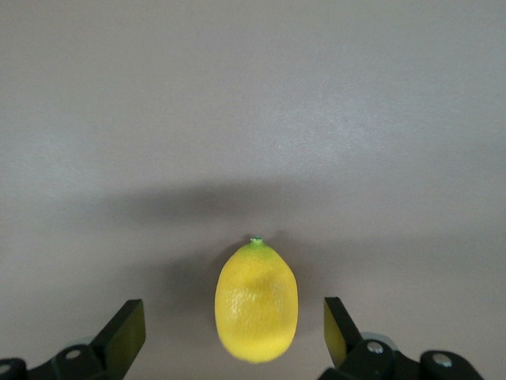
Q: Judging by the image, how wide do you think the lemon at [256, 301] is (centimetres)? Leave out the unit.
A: 5.9
